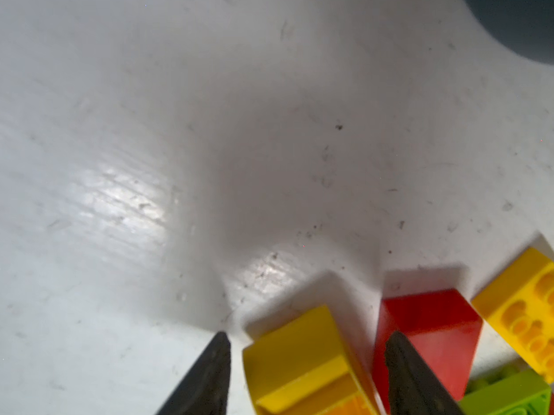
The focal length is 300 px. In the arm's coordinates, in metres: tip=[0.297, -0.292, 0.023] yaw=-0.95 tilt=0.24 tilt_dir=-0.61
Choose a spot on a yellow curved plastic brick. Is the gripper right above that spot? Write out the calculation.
Yellow curved plastic brick: at (306, 376)
Spot straight below the gripper: (304, 348)
Error right in the picture ≈ -0.001 m
Error up in the picture ≈ -0.004 m
Picture right, in the arm's axes = (cos(yaw), sin(yaw)) = (cos(-0.95), sin(-0.95)) = (0.582, -0.813)
Picture up, in the arm's axes = (-sin(yaw), cos(yaw)) = (0.813, 0.582)
Move = error right · picture right + error up · picture up = -0.001 · (0.582, -0.813) + (-0.004) · (0.813, 0.582) = (-0.004, -0.002) m
Target = tip + move = (0.297, -0.292) + (-0.004, -0.002) = (0.293, -0.294) m
Length of the move = √((-0.004)² + (-0.002)²) = 0.004 m
Lined up (within 0.02 m)? 0.004 < 0.02, so yes
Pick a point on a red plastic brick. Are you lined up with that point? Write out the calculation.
Red plastic brick: at (426, 331)
Spot straight below the gripper: (304, 348)
Error right in the picture ≈ 0.040 m
Error up in the picture ≈ 0.001 m
Picture right, in the arm's axes = (cos(yaw), sin(yaw)) = (cos(-0.95), sin(-0.95)) = (0.582, -0.813)
Picture up, in the arm's axes = (-sin(yaw), cos(yaw)) = (0.813, 0.582)
Move = error right · picture right + error up · picture up = 0.040 · (0.582, -0.813) + 0.001 · (0.813, 0.582) = (0.024, -0.032) m
Target = tip + move = (0.297, -0.292) + (0.024, -0.032) = (0.321, -0.324) m
Length of the move = √(0.024² + (-0.032)²) = 0.040 m
Lined up (within 0.02 m)? 0.040 ≥ 0.02, so no
